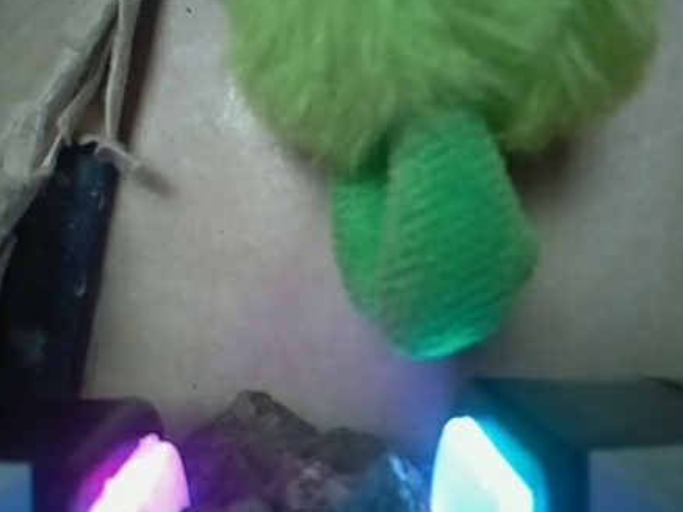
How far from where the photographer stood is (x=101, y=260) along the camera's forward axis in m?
0.074

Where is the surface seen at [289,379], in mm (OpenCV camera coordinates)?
(-7, 17, 71)

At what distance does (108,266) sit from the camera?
74 millimetres

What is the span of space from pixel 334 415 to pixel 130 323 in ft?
0.107

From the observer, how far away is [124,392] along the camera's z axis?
74mm

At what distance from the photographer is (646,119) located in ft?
0.215

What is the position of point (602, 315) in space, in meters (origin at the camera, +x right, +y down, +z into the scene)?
(0.032, 0.007, 0.066)

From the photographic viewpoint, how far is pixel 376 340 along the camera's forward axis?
0.229 feet

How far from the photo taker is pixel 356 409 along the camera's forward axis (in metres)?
0.070

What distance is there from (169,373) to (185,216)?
0.075 feet

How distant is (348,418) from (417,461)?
1.0 cm

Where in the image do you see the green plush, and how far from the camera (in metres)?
(437, 39), 0.046 metres

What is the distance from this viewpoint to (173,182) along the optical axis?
0.073 metres

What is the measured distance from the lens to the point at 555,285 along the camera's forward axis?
0.067 meters
